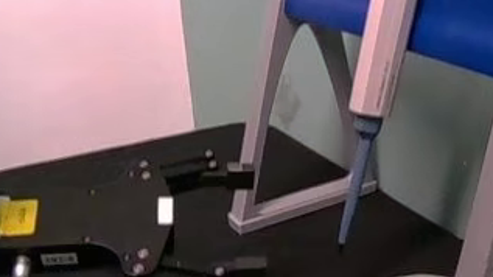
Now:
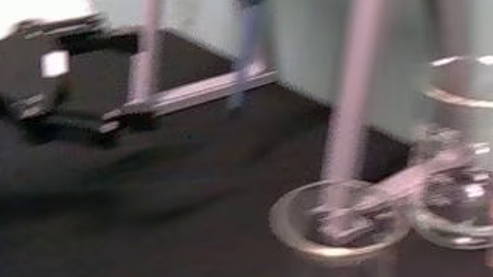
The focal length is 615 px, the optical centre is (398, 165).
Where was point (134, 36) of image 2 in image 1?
[251, 173]
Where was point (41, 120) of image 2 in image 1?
out of view
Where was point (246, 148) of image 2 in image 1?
[347, 275]
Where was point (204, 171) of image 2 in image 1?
out of view
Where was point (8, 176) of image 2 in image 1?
out of view
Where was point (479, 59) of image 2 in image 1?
out of view
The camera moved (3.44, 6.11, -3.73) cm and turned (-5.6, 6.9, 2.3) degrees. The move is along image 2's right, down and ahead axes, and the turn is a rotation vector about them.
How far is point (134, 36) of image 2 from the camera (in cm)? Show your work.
In image 1: (251, 173)
Lens distortion: small
With the camera's turn undone = (251, 173) rotated by (5.6, -6.9, -2.3) degrees = (169, 120)
Disparity in y = 120 - 36 = 84 px
Pixels from centre = 120 - 165 = -45 px
Depth = (focal length × move down - pixels from centre × move ahead) / disparity = (615 × 6.11 - (-45) × (-3.73)) / 84 = (3757.65 - 167.85) / 84 = 3589.8 / 84 = 42.7 cm
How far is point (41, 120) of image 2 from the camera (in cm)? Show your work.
In image 1: out of view, so can't triangulate
Depth ≈ 35.8 cm
